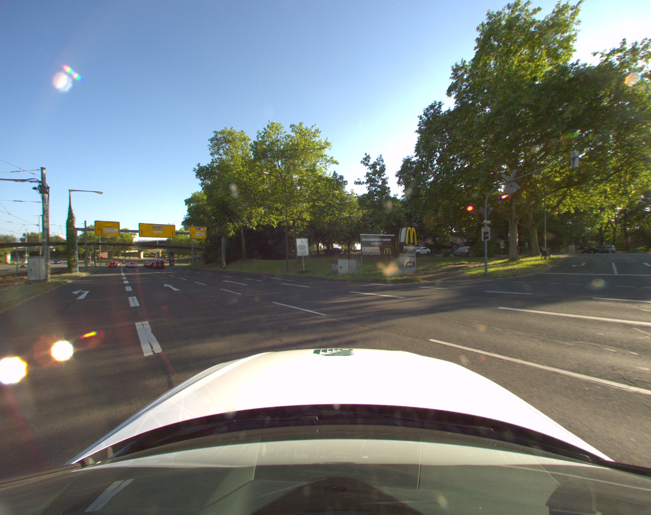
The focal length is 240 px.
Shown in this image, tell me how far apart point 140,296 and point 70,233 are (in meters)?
28.6

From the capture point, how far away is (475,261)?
25615 mm

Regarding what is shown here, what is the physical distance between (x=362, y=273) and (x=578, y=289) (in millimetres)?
10880

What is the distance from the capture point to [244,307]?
8.05m

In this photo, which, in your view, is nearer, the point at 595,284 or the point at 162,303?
the point at 162,303

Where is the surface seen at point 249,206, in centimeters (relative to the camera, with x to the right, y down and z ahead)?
(-899, -551, 2730)

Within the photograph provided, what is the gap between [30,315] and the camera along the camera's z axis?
7.36 m

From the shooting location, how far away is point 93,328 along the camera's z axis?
5.89 m

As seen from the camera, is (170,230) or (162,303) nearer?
(162,303)

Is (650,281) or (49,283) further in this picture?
(49,283)

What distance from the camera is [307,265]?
1119 inches

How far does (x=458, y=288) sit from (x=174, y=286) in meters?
16.3

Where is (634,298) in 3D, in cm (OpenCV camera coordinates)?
(926, 127, 742)

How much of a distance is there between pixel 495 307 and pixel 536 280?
344 inches

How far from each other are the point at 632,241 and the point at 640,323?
386 feet

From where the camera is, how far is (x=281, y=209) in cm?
2681

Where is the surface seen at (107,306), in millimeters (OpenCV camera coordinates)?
(-8039, 1782, 8780)

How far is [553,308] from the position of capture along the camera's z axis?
6.43 m

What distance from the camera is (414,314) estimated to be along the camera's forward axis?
20.9 ft

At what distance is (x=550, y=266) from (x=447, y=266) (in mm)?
7690

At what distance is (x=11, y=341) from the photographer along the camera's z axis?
16.3 feet

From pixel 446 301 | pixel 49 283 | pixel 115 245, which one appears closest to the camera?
pixel 446 301

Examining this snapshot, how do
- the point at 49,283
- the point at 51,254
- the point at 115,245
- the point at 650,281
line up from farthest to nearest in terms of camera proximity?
the point at 115,245 → the point at 51,254 → the point at 49,283 → the point at 650,281
